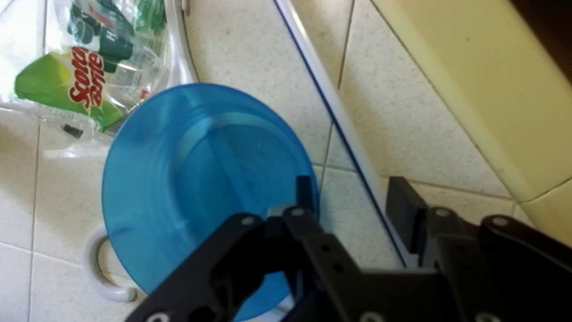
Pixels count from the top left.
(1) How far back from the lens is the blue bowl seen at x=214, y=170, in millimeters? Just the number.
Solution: 206
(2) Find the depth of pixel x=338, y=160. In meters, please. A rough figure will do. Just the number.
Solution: 0.20
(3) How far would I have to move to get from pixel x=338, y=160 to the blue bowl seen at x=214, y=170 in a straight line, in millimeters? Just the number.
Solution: 77
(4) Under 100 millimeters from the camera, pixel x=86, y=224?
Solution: no
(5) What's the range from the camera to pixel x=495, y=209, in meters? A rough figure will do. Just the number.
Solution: 0.18
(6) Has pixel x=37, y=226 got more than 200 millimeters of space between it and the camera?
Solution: yes
